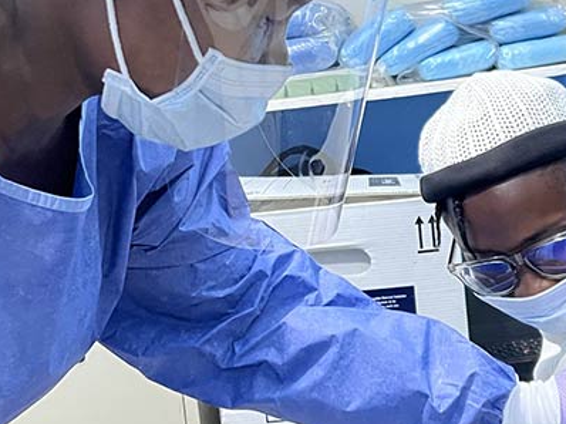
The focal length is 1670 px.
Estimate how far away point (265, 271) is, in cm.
151.0
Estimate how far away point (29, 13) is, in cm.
120.6
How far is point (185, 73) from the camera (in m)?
1.206
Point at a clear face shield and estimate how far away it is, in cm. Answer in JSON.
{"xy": [292, 34], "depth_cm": 124.4}
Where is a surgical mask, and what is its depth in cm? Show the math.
Pixel: (192, 97)
Edges: (105, 84), (270, 100)
Span in pixels = sqrt((270 - 105)^2 + (100 - 84)^2) = 166 px
Real span: about 12.3 cm
Distance from the camera = focal length * real span / span in pixels = 1670 * 12.3 / 166 = 123.7 cm
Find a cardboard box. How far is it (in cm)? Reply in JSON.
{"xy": [378, 269], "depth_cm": 199.4}
